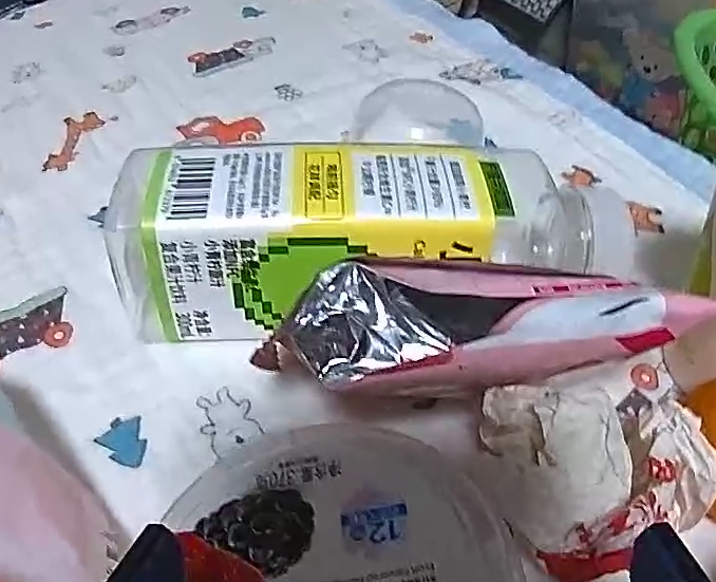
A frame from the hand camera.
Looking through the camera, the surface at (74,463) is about 17.6 centimeters away.
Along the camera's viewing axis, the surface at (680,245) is 25.7 centimeters out.
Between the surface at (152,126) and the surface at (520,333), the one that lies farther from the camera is the surface at (152,126).
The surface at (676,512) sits 13.0 centimeters from the camera.
